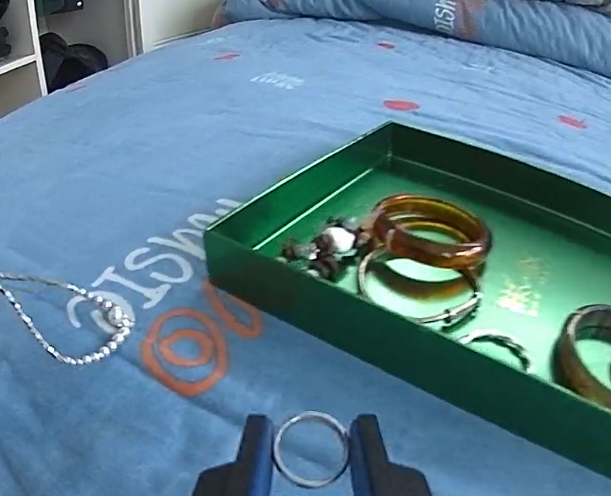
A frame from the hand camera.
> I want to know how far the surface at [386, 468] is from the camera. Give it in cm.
9.0cm
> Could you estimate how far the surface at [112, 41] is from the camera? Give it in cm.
137.3cm
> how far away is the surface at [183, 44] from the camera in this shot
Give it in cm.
95.7cm
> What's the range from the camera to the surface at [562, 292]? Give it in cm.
25.6cm
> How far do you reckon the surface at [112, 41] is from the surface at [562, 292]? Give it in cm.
154.2cm
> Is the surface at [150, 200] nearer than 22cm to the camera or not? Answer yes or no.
no
